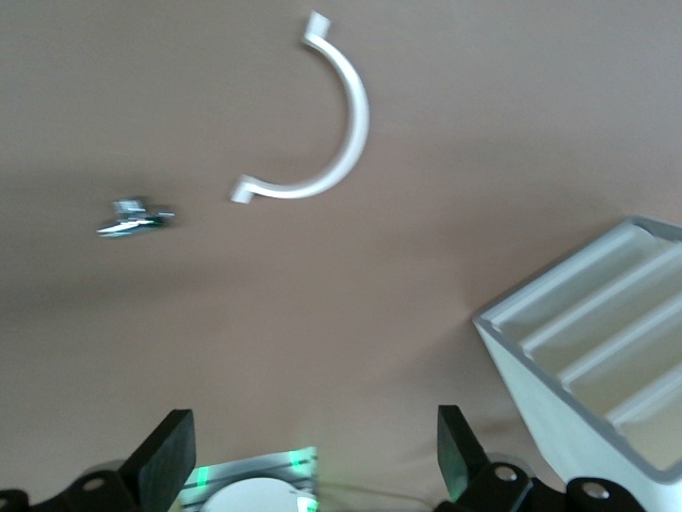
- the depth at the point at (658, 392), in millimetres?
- 385 mm
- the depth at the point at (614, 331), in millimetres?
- 482 mm
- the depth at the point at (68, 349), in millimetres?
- 459 mm
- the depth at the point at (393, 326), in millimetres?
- 559 mm
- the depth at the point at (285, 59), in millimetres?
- 403 mm
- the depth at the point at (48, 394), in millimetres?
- 473 mm
